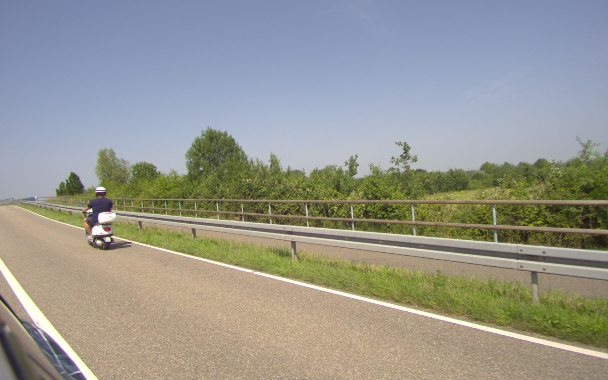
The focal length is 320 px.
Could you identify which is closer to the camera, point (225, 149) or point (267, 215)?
point (267, 215)

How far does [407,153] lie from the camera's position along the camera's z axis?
1209cm

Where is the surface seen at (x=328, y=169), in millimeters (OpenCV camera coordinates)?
(1203, -761, 12987)

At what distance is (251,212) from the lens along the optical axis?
14.5 metres

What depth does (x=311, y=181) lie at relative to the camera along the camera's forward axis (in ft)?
42.1

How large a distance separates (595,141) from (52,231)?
18.1 metres

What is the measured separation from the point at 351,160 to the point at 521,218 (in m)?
5.93

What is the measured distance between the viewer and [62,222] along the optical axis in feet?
58.3

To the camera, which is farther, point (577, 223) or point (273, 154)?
point (273, 154)

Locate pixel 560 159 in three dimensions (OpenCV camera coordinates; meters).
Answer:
(6.89, -0.75, 8.31)

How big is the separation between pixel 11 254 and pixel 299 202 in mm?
8169

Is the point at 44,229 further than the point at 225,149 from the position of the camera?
No

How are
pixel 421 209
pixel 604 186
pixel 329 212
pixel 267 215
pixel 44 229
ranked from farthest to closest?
pixel 44 229 → pixel 267 215 → pixel 329 212 → pixel 421 209 → pixel 604 186

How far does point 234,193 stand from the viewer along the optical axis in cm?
1545

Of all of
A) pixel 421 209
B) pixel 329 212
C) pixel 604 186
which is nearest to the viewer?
pixel 604 186

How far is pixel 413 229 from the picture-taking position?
9.68m

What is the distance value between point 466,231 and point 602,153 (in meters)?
3.28

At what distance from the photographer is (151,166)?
3303 cm

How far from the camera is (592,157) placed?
7.03m

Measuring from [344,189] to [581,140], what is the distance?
6944 mm

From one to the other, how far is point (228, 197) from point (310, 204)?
5.30m

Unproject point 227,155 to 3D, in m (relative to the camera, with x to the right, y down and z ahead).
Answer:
(-4.76, -2.15, 21.01)

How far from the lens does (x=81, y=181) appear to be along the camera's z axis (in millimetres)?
63278
